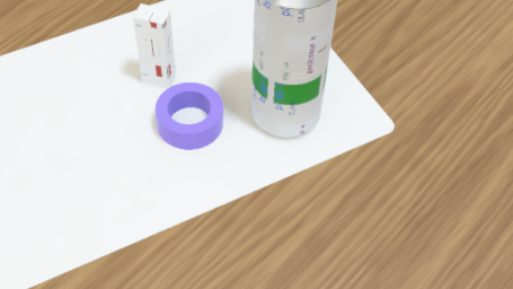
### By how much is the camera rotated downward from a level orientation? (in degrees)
52

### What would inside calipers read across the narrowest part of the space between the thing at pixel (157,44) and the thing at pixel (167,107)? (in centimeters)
1.4

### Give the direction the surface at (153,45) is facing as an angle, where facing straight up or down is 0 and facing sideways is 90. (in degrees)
90

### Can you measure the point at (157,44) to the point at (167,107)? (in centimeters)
4.7

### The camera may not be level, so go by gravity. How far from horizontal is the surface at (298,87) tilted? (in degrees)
90

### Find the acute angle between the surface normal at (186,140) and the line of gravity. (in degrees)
90

